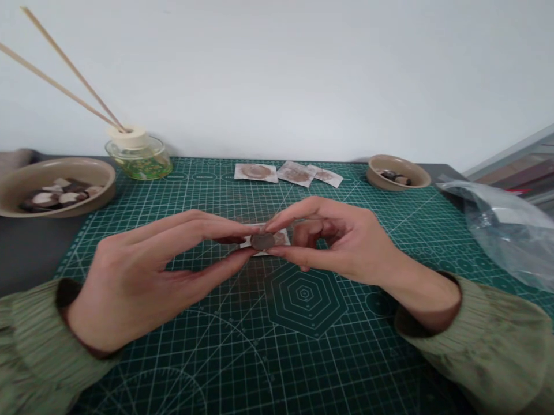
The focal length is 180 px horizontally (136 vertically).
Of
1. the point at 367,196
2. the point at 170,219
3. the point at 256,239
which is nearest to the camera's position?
the point at 170,219

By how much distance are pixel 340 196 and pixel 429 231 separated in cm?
15.3

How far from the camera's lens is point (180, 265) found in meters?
0.192

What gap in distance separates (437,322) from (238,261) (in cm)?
18.9

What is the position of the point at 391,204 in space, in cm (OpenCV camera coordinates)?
(20.1, -0.8, 33.3)

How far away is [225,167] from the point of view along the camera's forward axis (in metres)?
0.315

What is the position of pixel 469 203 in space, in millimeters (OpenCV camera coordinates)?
(367, -10, 369)

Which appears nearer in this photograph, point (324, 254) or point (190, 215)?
point (190, 215)

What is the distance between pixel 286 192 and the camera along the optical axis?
11.85 inches

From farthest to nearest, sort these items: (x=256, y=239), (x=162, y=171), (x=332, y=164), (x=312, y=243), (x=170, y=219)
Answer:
(x=332, y=164), (x=162, y=171), (x=312, y=243), (x=256, y=239), (x=170, y=219)

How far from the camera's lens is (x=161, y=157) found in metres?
0.248

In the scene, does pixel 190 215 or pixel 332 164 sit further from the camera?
pixel 332 164

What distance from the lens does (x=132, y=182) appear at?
255 mm

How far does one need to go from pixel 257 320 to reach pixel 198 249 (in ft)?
0.375

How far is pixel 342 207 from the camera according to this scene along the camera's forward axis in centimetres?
15.0

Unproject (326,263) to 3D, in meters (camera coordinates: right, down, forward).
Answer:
(0.040, 0.061, 0.150)

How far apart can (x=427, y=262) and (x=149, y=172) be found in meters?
0.423

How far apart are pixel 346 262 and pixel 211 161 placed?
0.297m

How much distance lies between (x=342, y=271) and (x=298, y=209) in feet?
0.254

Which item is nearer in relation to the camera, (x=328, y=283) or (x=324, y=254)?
(x=324, y=254)

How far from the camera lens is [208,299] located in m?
0.176

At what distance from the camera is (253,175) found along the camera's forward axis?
0.303 metres

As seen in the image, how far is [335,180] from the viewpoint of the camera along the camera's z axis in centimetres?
34.3
